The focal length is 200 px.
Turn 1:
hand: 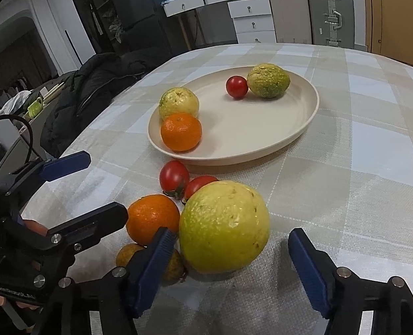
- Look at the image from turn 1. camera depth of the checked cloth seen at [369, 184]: 12.8 cm
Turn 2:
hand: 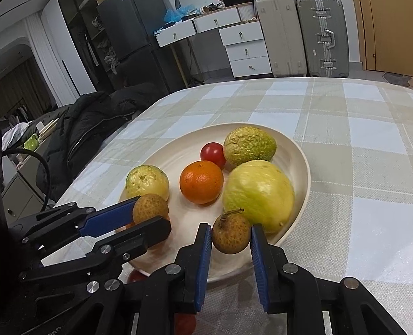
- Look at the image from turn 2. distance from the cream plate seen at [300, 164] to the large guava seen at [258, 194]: 7.2 cm
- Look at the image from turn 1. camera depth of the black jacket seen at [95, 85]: 64.9 cm
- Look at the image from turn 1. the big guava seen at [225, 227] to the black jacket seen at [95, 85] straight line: 78.8 cm
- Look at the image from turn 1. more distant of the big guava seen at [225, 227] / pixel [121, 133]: Pixel [121, 133]
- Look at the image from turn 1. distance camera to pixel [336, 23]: 101.0 cm
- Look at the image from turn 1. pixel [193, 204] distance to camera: 10.9 cm
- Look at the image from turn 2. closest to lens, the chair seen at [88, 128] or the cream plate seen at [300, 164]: The cream plate
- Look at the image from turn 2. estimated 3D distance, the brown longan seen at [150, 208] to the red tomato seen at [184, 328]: 8.9 cm
